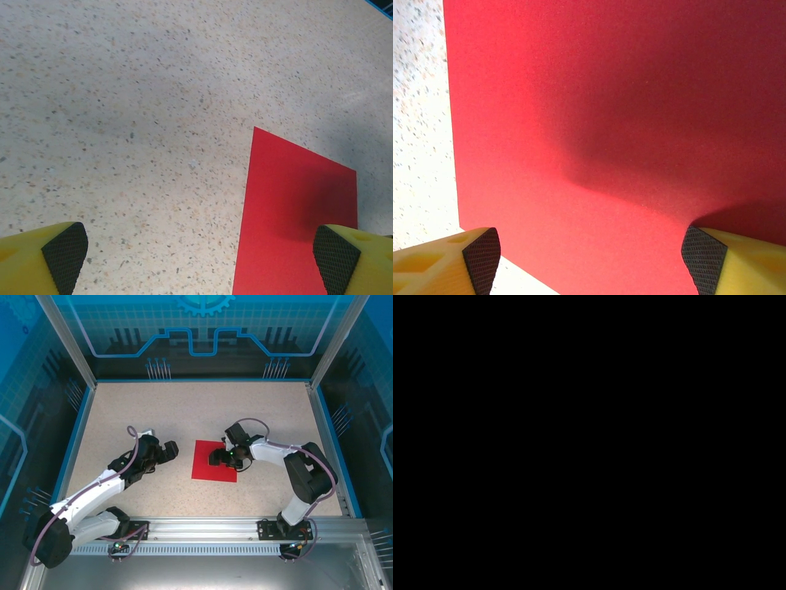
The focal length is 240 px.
Operator: What is the Euclidean distance between pixel (302, 231) and the sheet at (295, 209)?
Robot: Around 2.7 centimeters
Operator: What is the true 3D distance from pixel (74, 129) to pixel (93, 282)?
Robot: Around 11.9 centimeters
Operator: Give me the range from the camera to pixel (360, 206).
Robot: Around 33.4 centimeters
Operator: In the actual world, pixel (384, 88) is how far from pixel (360, 206)?
Robot: Around 25.1 centimeters
Operator: Compared with pixel (114, 34), is the sheet at (295, 209) farther from the camera?
Robot: Yep
Operator: Is the distance from the camera to pixel (302, 231) greater than the distance to pixel (74, 129)?
Robot: Yep
Operator: Tell me the distance from the viewpoint to pixel (196, 143).
Robot: Around 24.2 centimeters
